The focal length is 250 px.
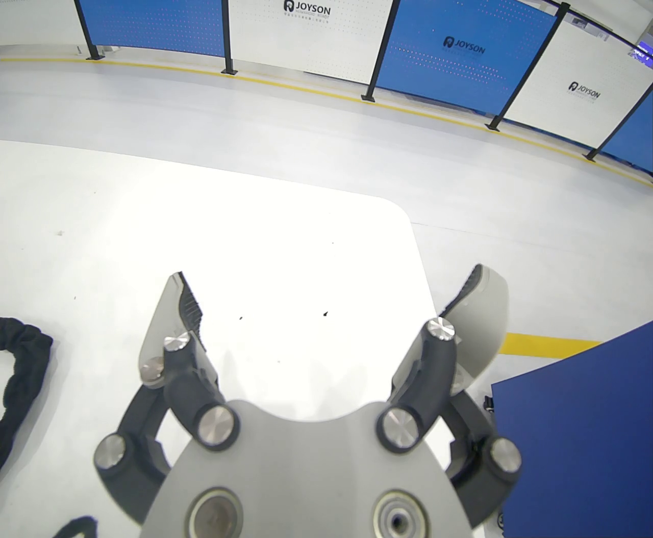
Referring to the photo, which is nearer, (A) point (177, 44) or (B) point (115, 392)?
(B) point (115, 392)

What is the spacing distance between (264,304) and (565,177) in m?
3.370

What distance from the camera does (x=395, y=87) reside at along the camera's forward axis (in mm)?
2369

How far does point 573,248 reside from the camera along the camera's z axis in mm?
1517

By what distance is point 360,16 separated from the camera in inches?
76.25

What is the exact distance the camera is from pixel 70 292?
0.248 metres

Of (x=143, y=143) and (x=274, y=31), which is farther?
(x=274, y=31)

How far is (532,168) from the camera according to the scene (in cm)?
217.6

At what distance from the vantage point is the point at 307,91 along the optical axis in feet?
7.676

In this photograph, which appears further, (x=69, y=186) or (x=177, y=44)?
(x=177, y=44)

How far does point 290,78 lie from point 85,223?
2.776 m

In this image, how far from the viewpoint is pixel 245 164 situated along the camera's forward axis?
4.912 feet

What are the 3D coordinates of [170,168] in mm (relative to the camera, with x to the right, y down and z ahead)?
(-237, -152, 395)

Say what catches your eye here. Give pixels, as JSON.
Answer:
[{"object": "chain lock", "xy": [20, 367]}]

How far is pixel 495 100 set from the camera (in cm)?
236.0

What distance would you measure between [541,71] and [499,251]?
2260mm

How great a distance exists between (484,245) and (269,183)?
1.467 m

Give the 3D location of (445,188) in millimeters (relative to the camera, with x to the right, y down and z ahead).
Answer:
(937, -517, 1693)
